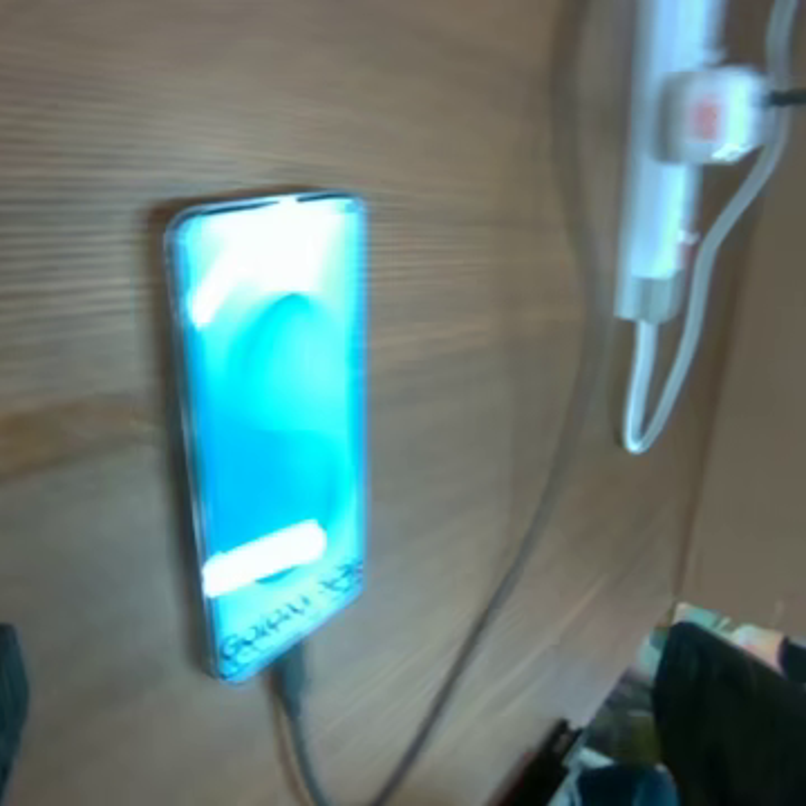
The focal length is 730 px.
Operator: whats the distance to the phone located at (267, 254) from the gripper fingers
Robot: 4.9 inches
